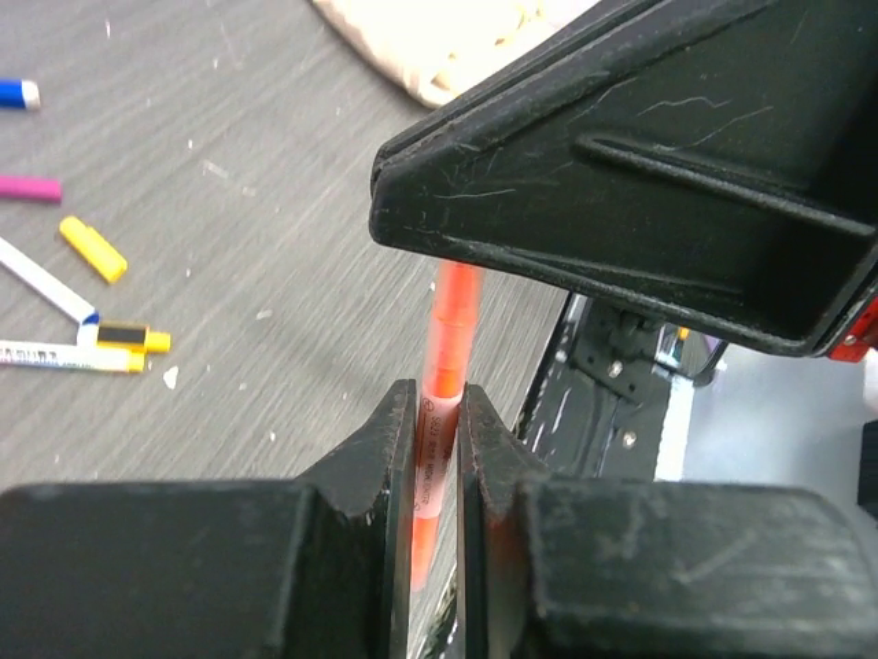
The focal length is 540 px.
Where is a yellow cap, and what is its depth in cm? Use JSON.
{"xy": [84, 239], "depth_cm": 29.5}
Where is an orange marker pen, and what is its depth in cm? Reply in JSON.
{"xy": [458, 282], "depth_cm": 11.7}
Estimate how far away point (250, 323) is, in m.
0.32
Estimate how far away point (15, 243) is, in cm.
28.8
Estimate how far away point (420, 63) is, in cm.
44.8
